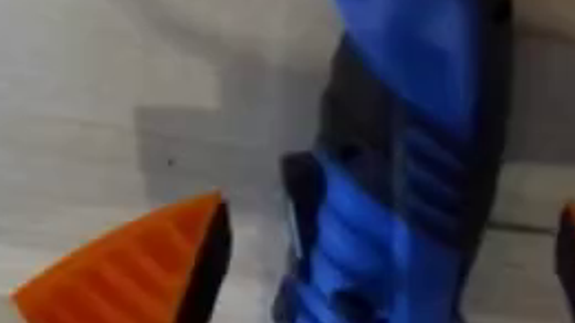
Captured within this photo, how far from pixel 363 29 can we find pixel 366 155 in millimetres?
31

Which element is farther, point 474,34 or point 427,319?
point 427,319

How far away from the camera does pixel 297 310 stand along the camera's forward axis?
0.220 meters

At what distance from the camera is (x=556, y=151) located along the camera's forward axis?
0.755 feet

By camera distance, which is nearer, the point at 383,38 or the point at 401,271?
the point at 383,38

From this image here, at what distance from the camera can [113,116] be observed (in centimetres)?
23.5

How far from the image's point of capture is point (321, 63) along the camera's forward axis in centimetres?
22.3

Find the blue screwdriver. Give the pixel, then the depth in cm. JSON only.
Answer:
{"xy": [396, 209], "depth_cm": 19.8}

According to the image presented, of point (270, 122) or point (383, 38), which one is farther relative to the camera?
point (270, 122)

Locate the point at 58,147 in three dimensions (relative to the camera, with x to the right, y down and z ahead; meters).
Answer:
(-0.065, -0.004, 0.240)

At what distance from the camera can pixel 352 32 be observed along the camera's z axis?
7.30 inches

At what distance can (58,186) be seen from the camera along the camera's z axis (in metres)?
0.247

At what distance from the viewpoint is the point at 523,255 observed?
0.247 metres

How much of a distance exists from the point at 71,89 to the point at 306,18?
0.068 meters

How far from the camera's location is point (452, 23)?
0.582 feet

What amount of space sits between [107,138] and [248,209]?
0.045 meters

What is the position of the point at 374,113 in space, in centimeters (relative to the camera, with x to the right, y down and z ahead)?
(2.1, -1.1, 19.1)

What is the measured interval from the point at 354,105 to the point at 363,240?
3.5 centimetres
